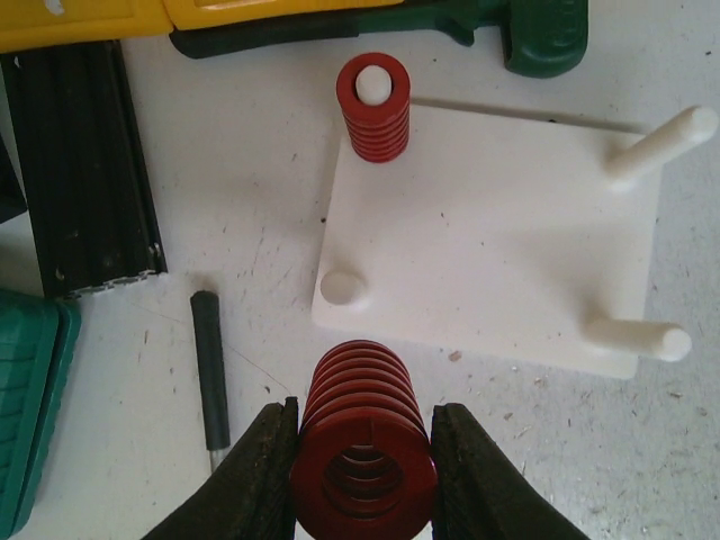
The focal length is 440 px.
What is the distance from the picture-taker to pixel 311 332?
0.234m

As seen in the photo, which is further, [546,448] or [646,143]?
[546,448]

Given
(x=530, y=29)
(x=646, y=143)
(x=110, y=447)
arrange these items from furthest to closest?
1. (x=110, y=447)
2. (x=530, y=29)
3. (x=646, y=143)

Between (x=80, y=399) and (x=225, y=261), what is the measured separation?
4.41 inches

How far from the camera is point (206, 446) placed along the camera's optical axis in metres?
0.222

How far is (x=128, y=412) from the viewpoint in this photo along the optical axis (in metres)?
0.238

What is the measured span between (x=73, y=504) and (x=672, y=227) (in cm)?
35.1

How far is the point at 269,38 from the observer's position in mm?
237

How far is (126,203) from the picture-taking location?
229 mm

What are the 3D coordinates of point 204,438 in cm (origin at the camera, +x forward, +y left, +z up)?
(23.4, 8.8, -8.7)

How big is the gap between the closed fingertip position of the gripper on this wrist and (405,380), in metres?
0.019

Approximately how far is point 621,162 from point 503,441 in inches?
5.79

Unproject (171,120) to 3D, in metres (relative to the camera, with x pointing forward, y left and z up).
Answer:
(0.248, 0.112, 0.088)

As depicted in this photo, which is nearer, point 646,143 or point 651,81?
point 646,143

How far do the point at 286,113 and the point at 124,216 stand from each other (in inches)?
4.04

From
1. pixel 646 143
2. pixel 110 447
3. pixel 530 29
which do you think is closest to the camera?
pixel 646 143

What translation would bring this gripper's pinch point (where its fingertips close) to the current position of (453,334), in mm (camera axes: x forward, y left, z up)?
(127, -43, 4)

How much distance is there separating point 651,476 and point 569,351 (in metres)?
0.076

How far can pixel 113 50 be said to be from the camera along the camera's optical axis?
0.243 m

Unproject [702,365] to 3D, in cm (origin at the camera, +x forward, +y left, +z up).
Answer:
(21.7, -16.8, -4.5)

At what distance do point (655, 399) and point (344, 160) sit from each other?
0.650 ft

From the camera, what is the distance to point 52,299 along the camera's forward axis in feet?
0.745

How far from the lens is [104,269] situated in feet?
0.738

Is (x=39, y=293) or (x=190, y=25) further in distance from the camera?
(x=39, y=293)

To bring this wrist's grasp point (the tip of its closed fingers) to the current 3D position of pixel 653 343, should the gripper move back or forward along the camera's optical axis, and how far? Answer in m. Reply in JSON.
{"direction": "forward", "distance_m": 0.059}

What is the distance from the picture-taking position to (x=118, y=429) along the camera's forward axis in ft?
0.781

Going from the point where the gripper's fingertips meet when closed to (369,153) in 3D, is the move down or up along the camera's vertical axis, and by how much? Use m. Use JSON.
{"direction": "up", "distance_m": 0.092}
